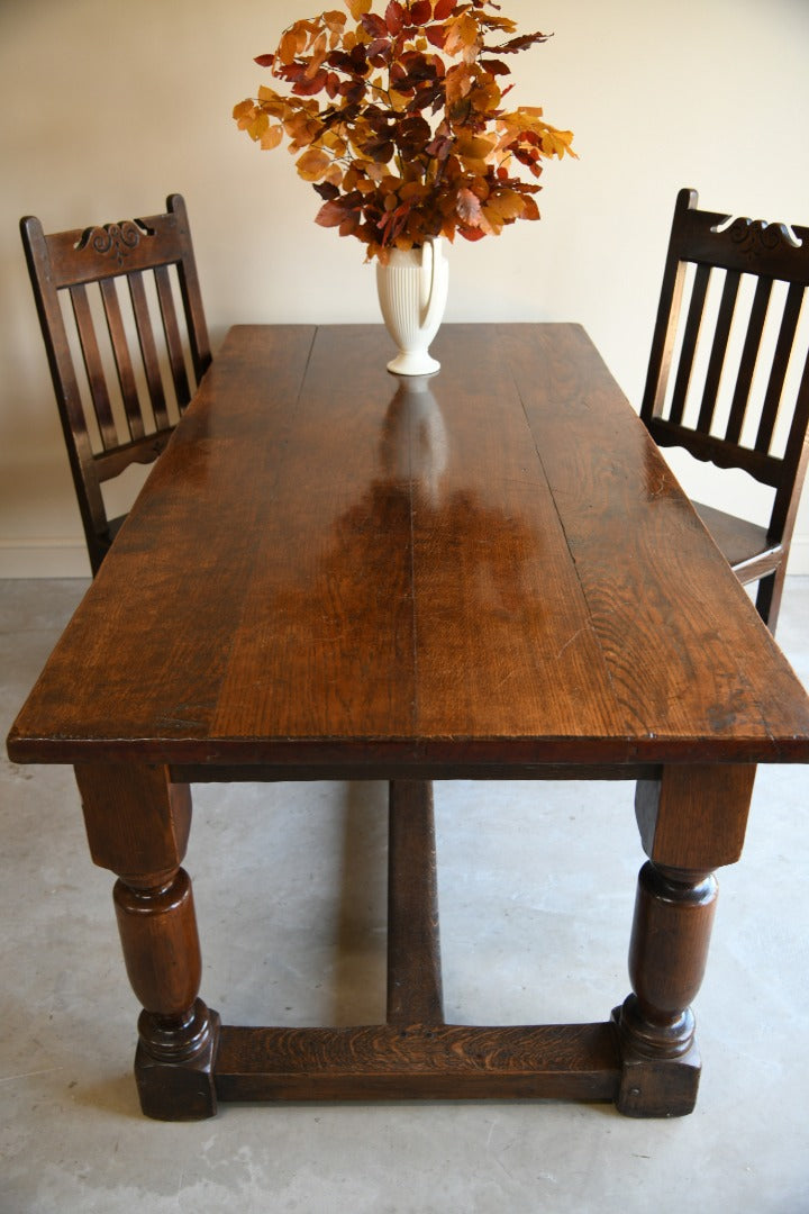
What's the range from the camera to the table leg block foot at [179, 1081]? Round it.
2.4 m

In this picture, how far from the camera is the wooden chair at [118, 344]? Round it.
3.1 m

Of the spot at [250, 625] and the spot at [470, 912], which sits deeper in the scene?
The spot at [470, 912]

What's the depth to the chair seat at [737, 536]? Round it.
3.0 m

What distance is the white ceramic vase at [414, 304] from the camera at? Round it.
2.9 m

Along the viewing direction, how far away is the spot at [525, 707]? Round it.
2.0 m

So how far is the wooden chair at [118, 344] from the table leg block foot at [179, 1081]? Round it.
1.4 m

